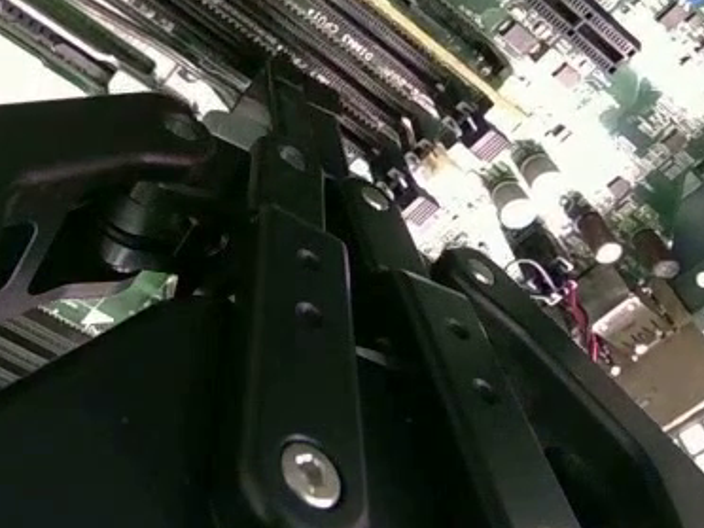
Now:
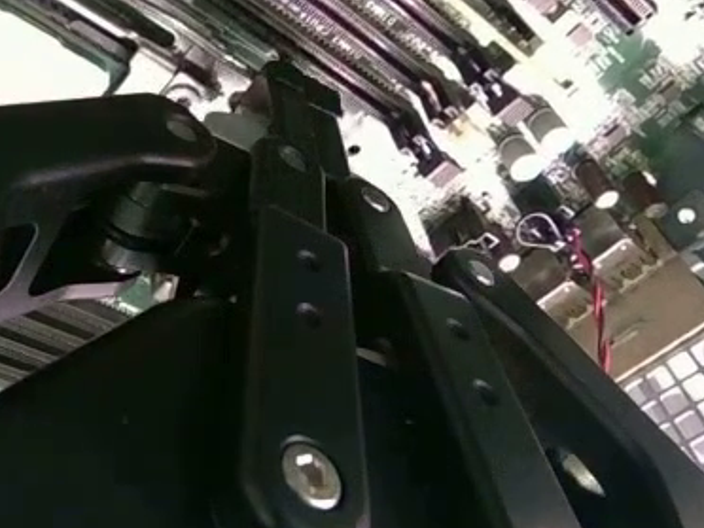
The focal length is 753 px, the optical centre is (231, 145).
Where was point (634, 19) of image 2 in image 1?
[616, 57]
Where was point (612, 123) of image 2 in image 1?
[613, 174]
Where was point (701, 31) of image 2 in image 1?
[701, 76]
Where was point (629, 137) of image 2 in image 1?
[634, 189]
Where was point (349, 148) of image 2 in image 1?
hidden
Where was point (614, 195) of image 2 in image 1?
[616, 249]
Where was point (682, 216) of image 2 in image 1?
[700, 280]
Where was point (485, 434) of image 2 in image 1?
on the gripper
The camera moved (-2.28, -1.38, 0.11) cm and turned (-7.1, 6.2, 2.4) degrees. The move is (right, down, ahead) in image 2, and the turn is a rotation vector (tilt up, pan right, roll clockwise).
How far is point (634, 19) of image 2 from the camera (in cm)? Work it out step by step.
Same point in image 1: (616, 57)
Lens distortion: small
Corrected for the turn = (616, 57) rotated by (7.1, -6.2, -2.4) degrees = (520, -47)
Disparity in x = 520 - 634 = -114 px
Pixels from centre = 520 - 231 = 289 px
Depth = (focal length × move right - pixels from centre × move ahead) / disparity = (753 × (-2.28) - 289 × 0.11) / (-114) = (-1716.84 - 31.79) / (-114) = -1748.63 / (-114) = 15.3 cm
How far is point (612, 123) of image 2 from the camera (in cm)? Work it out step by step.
Same point in image 1: (613, 174)
Lens distortion: small
Corrected for the turn = (613, 174) rotated by (7.1, -6.2, -2.4) degrees = (516, 68)
Disparity in x = 516 - 612 = -96 px
Pixels from centre = 516 - 231 = 285 px
Depth = (focal length × move right - pixels from centre × move ahead) / disparity = (753 × (-2.28) - 285 × 0.11) / (-96) = (-1716.84 - 31.35) / (-96) = -1748.19 / (-96) = 18.2 cm
